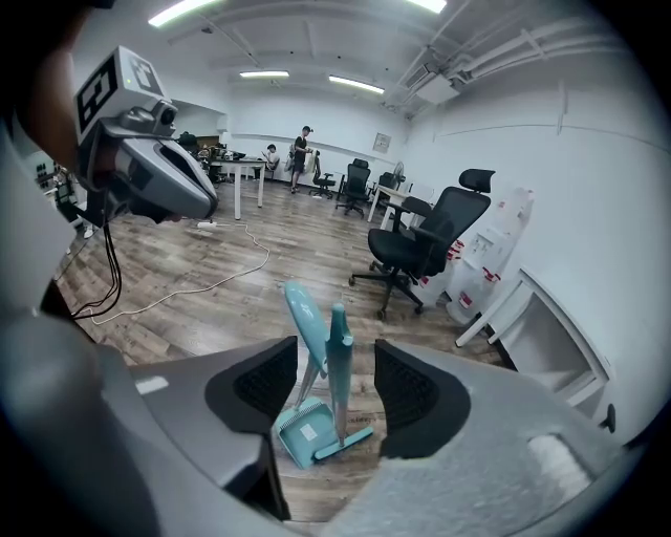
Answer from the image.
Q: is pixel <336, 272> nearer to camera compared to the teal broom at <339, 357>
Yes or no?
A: No.
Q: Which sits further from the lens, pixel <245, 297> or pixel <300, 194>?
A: pixel <300, 194>
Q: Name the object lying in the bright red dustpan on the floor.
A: The dustpan is teal, not red.
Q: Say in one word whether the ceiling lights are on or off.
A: On
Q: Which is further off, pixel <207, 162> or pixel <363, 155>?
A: pixel <363, 155>
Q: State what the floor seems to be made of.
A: Wood or wood-look planks
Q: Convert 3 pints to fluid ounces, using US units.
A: 48 fluid ounces
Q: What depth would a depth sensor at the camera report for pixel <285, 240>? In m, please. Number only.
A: 1.70
